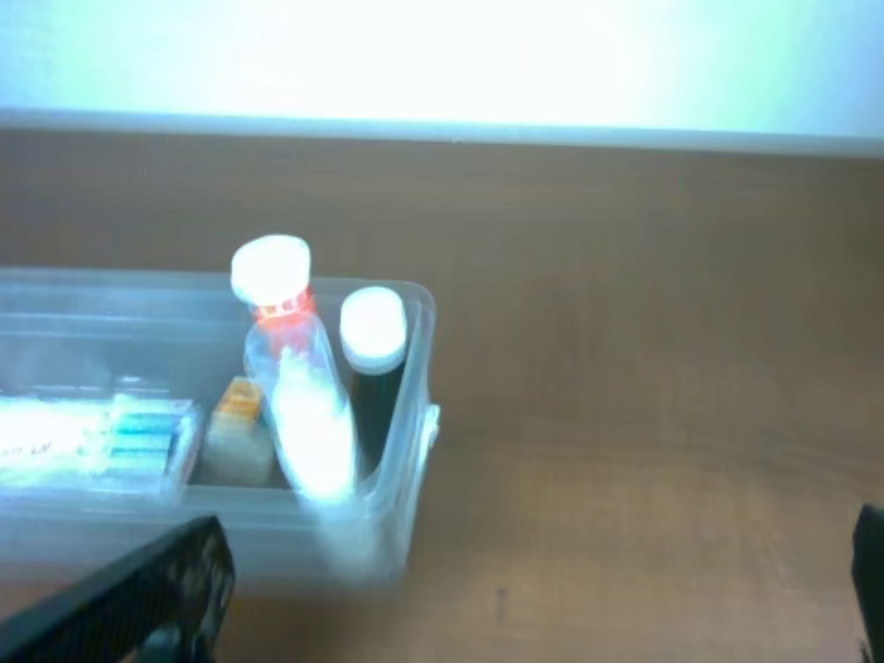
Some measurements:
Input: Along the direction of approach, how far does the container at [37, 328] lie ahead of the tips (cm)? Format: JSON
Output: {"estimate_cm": 26.8}
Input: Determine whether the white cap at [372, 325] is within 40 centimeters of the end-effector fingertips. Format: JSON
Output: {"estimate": true}
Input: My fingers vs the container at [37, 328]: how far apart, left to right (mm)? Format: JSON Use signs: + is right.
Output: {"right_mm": -306}
